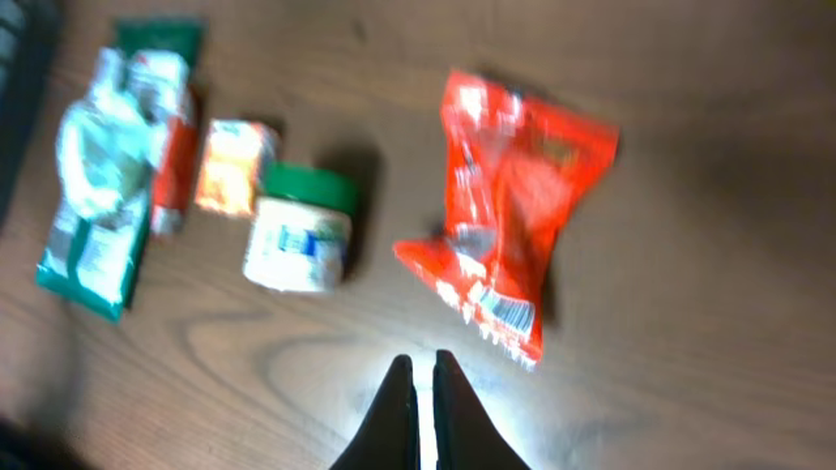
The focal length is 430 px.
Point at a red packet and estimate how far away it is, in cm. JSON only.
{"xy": [529, 152], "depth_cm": 26.5}
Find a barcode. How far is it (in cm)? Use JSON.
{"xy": [512, 311], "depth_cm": 25.0}
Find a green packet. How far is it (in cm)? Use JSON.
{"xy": [88, 265], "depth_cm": 41.1}
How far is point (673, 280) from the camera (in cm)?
25.4
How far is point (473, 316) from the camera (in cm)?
26.8
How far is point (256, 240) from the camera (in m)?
0.280
